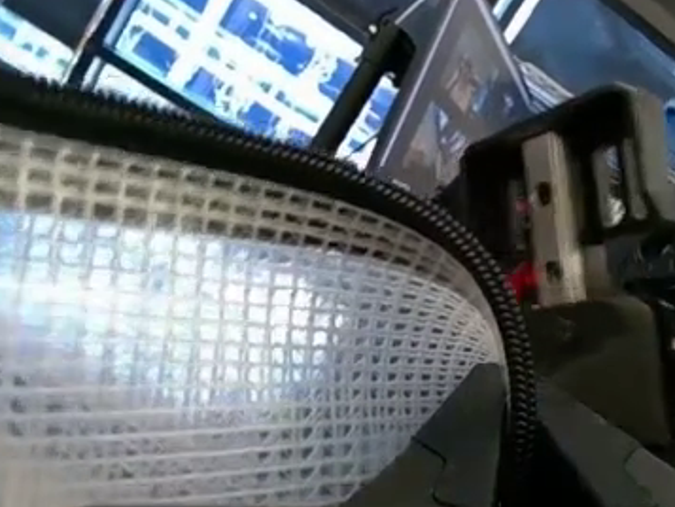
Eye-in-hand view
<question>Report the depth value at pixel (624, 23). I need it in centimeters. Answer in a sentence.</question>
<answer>The camera is separated from pixel (624, 23) by 278.4 cm.</answer>
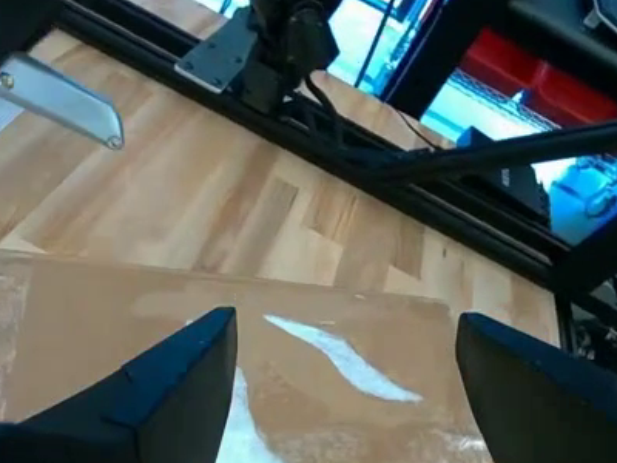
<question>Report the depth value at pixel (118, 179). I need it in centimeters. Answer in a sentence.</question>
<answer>The camera is separated from pixel (118, 179) by 38.2 cm.</answer>
